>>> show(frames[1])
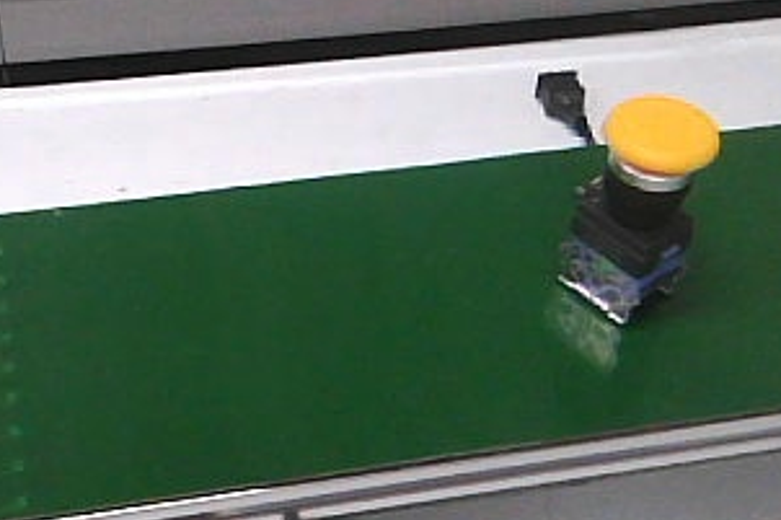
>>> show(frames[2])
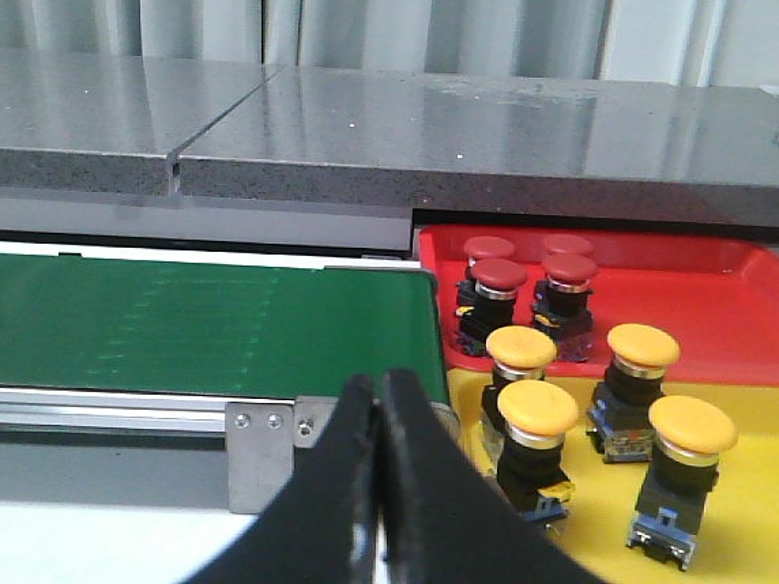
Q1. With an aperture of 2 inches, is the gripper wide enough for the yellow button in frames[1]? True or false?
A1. True.

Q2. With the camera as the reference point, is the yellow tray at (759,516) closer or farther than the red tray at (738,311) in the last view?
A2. Closer.

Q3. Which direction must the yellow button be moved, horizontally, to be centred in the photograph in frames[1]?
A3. Left.

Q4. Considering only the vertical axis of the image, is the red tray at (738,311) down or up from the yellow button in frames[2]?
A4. Up.

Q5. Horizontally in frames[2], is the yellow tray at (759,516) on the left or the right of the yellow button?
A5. Right.

